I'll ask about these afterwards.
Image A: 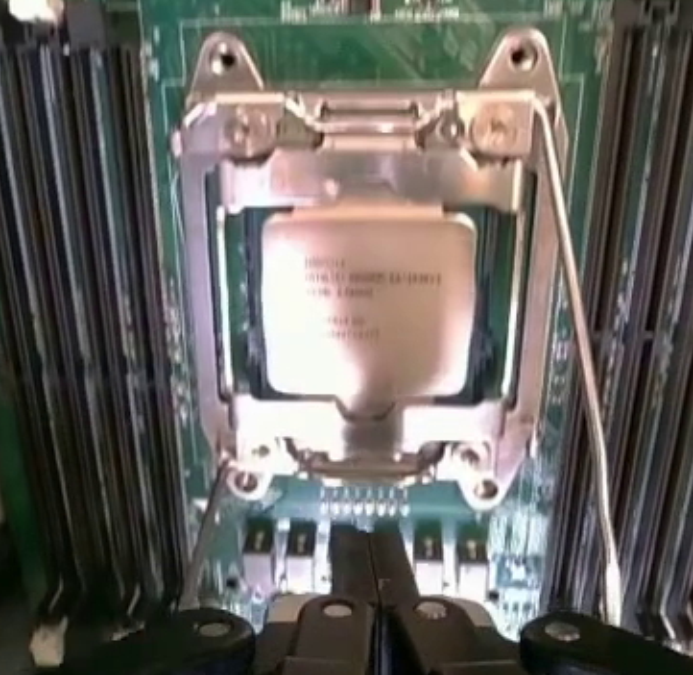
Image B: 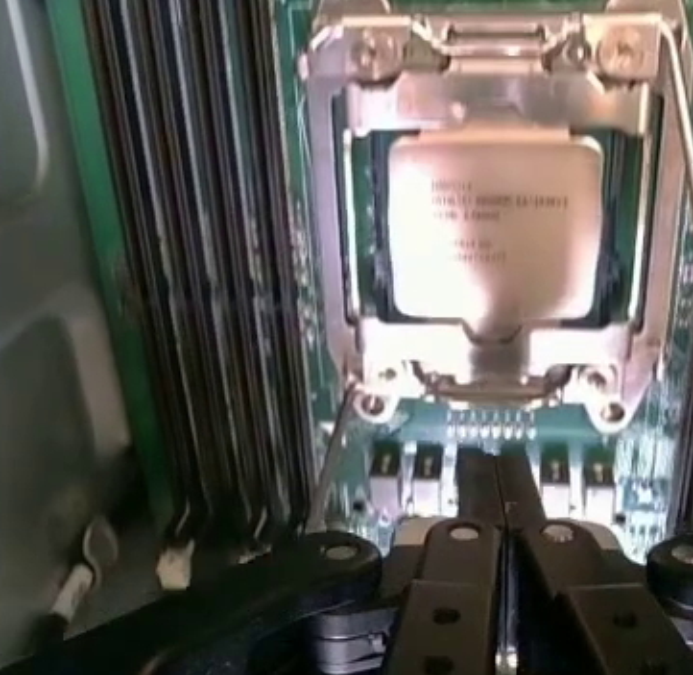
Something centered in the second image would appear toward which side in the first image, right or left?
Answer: left
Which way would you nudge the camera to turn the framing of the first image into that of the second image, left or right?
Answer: left
